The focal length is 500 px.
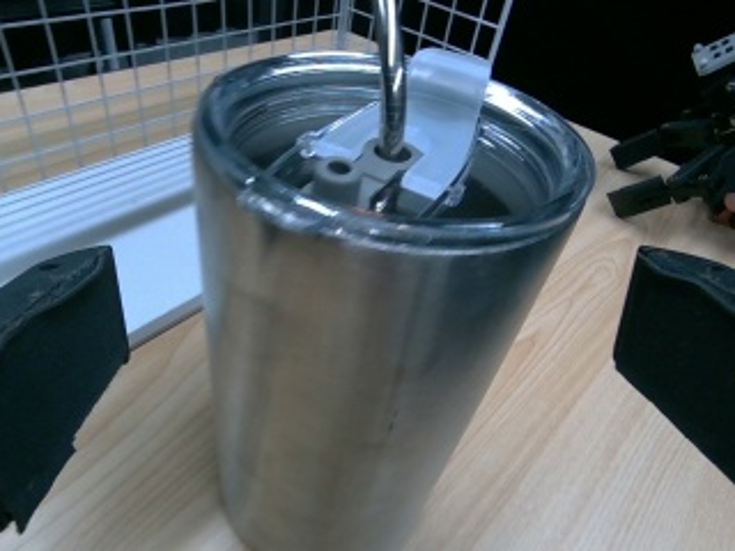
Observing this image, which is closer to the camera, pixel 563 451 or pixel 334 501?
pixel 334 501

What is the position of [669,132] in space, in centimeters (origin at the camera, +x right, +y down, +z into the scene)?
(26.4, -12.6, 45.3)

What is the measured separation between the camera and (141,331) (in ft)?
0.807

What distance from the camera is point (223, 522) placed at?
19.7cm

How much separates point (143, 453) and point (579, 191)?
20.1 cm

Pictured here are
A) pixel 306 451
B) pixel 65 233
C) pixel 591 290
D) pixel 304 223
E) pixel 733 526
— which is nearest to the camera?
pixel 304 223

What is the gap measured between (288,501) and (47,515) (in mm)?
110

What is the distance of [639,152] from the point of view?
47.5 cm

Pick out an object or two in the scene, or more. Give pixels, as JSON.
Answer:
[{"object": "lid", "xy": [446, 120]}]

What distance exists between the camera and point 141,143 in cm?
38.6

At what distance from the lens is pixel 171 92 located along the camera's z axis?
0.455m

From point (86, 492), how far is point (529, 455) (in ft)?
0.649

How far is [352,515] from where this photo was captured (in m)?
0.153

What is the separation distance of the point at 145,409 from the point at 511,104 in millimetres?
200

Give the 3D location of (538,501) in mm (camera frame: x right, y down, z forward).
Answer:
(76, 101, 226)

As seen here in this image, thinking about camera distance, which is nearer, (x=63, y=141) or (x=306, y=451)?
(x=306, y=451)

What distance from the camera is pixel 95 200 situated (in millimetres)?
309

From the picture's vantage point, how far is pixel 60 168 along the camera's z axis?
0.342 m
